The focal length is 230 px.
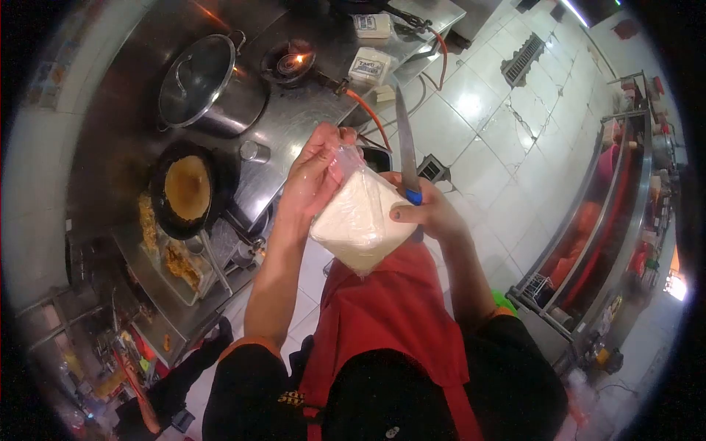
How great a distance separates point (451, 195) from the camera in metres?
1.37

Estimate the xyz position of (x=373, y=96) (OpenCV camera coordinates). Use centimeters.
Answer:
(12.6, -63.8, 102.5)

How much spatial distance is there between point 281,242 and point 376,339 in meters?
0.19

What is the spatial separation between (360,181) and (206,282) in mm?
844

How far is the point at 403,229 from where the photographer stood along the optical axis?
30.2 cm

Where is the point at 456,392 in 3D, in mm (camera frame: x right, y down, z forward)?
(114, 179, 167)

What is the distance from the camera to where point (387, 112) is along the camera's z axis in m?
1.28

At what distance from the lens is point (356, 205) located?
0.934ft

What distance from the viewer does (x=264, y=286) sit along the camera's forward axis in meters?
0.32

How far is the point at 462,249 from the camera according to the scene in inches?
12.63

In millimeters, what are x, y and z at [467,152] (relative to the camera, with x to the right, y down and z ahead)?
(786, -458, 1298)

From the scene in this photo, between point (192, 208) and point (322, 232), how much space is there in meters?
0.57

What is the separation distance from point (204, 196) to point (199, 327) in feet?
2.04

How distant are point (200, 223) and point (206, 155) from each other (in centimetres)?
22.0

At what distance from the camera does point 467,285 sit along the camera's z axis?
0.33 meters

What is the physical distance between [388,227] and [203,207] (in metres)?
0.60

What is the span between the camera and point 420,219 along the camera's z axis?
0.940ft

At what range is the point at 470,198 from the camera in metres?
1.35
